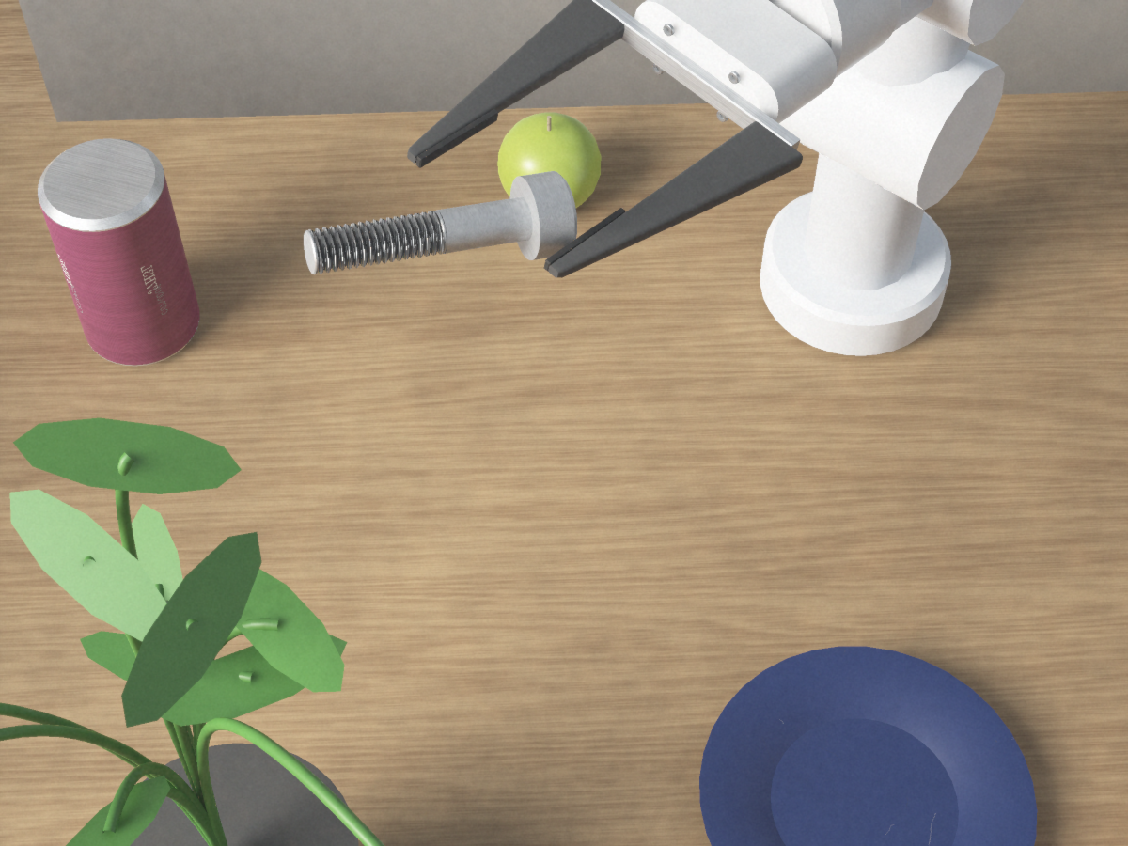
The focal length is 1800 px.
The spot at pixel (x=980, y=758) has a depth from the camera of 34.3 inches.
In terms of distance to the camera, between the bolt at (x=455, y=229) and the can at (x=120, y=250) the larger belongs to the can.
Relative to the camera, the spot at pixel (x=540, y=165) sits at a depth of 41.3 inches.
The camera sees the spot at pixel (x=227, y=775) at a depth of 30.4 inches.
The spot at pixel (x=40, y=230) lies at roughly 42.7 inches from the camera.
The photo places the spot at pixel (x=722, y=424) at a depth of 39.4 inches.
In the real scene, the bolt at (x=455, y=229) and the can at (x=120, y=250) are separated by 14.6 inches, point to point.
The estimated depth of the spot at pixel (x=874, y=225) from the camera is 38.1 inches.
